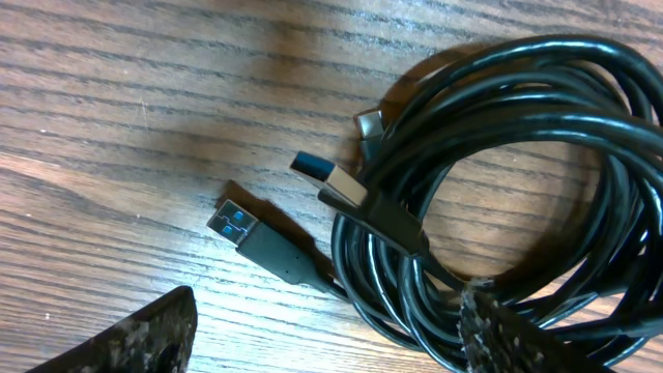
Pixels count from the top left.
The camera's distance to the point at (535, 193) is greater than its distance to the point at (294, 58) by 24 mm.
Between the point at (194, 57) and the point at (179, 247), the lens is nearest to the point at (194, 57).
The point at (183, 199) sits 114 mm from the camera.
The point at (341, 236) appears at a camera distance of 104 mm.
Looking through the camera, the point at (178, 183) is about 112 mm away.
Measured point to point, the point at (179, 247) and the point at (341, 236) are 61 mm apart.
